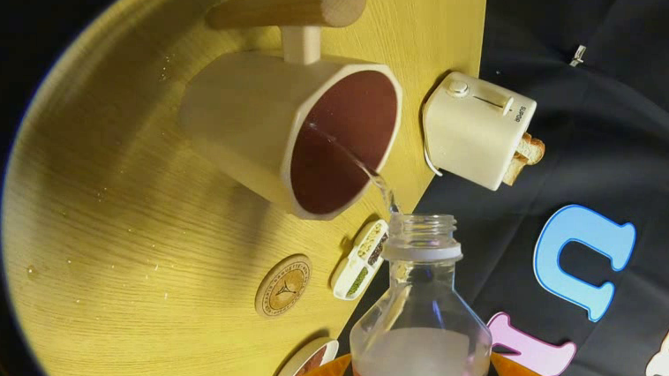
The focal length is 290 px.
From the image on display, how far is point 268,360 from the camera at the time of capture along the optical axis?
0.303 m

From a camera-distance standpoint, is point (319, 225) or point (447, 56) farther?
point (447, 56)

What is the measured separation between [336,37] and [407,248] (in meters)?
0.210

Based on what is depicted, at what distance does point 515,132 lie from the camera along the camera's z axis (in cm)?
35.6

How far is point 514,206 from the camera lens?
2.164 feet

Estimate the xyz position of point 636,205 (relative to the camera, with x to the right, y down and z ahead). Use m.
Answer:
(0.873, 0.009, 0.507)

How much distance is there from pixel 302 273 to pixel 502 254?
561 mm

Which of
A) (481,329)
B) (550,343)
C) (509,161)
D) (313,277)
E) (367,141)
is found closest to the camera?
(481,329)

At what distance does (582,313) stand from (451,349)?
0.766 metres

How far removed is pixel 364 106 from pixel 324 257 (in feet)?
0.877

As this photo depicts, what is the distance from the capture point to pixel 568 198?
60.8 cm

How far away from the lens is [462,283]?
63.3 cm

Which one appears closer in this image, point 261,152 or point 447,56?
point 261,152

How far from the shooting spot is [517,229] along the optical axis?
0.634 metres

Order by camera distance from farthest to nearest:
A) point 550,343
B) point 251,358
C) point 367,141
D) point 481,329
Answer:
point 550,343 → point 251,358 → point 367,141 → point 481,329

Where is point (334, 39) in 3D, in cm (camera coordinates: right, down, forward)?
(-1.2, -14.3, 21.4)

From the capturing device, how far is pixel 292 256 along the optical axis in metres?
0.299

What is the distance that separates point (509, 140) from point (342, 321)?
0.473m

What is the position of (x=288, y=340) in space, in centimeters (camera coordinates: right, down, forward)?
(-7.7, 22.3, 33.5)

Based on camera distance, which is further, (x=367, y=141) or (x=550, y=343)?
(x=550, y=343)

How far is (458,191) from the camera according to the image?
733 mm

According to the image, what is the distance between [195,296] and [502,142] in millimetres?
432

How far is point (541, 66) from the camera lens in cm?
79.1
